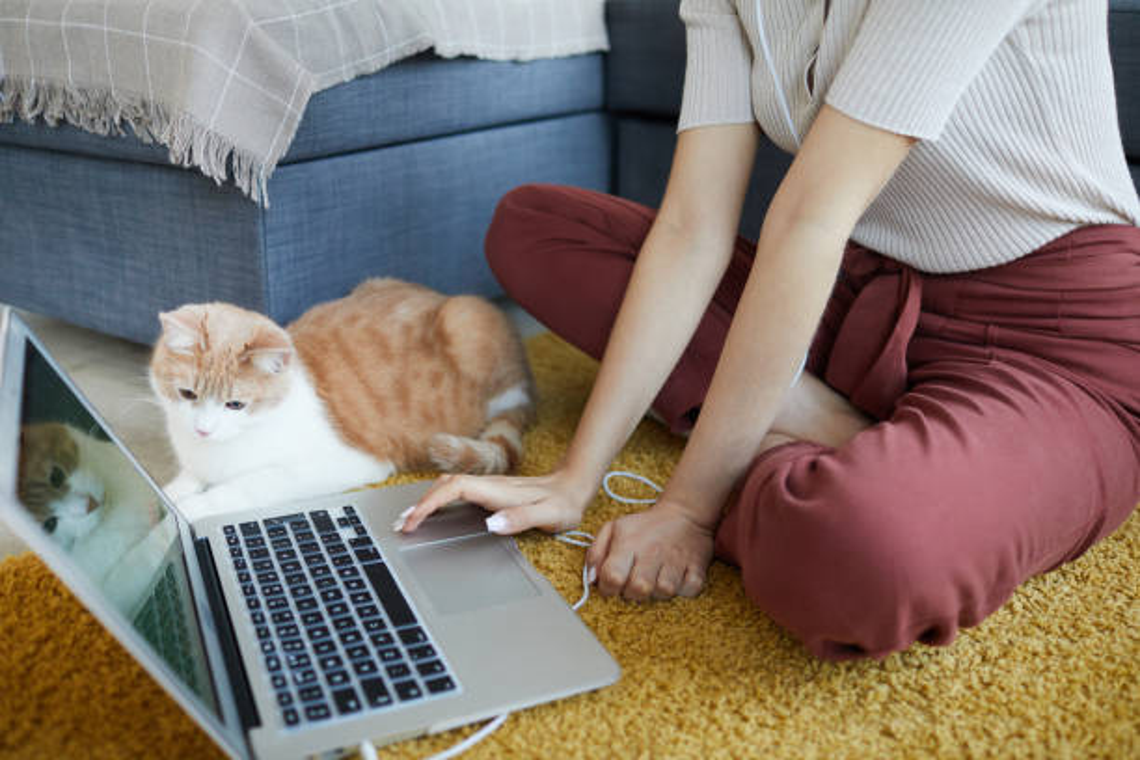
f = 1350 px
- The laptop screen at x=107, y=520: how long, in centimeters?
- 33.0 cm
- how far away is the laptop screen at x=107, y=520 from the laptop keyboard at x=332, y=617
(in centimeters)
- 20.9 cm
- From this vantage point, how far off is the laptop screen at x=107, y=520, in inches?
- 42.3 in
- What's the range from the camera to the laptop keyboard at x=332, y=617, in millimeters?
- 1167 mm
